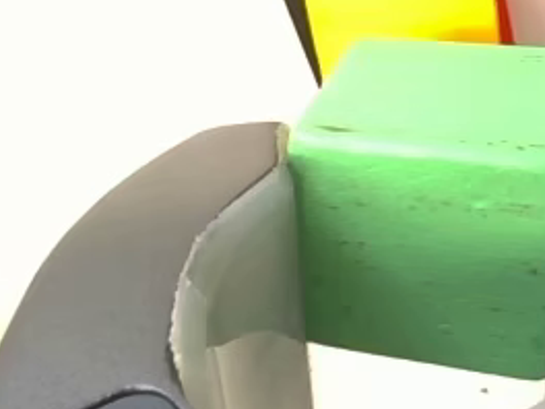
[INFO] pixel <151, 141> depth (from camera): 29.8 centimetres
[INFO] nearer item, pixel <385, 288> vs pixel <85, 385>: Pixel <85, 385>
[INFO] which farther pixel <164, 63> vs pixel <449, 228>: Pixel <164, 63>
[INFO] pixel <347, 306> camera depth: 11.9 centimetres
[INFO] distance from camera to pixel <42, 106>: 30.1 centimetres
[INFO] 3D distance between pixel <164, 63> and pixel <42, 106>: 5.3 centimetres
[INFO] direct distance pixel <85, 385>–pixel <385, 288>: 5.2 centimetres
